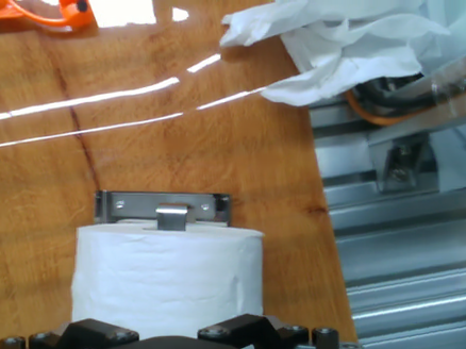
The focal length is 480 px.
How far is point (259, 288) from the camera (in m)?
0.282
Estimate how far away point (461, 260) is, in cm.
36.7
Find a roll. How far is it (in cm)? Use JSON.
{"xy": [165, 282], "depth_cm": 24.7}
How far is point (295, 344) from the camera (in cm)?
17.1
